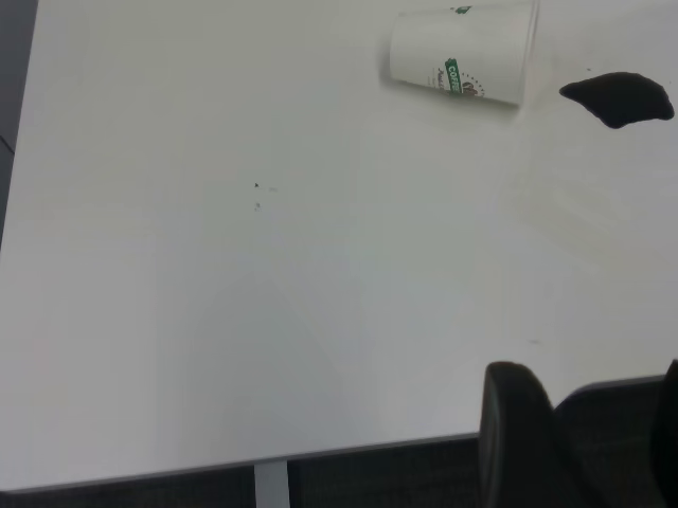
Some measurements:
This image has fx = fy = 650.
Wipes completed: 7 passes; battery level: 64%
- Range to the cup near (462, 56)? Roughly is fine.
- 0.58 metres
- What distance is pixel (217, 109) from the camera at? Roughly is fine.
- 0.62 metres
- closest to cam between pixel (137, 380) and pixel (435, 36)?
- pixel (137, 380)
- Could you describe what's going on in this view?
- A white tabletop fills most of the view, with a white paper coffee cup tipped on its side near the top and a dark puddle-like patch by its open end. Dark gripper fingers reach in from the bottom right, and a dark floor shows beyond the table's edge.
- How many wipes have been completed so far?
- 7 passes have been completed so far.
- Could you tell me how far apart the cup near (462, 56) and pixel (137, 380) really are? Roughly is fine.
- 0.39 metres
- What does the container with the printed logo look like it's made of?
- It looks like it's made of paper.
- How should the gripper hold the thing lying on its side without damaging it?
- Gently, without squeezing hard.
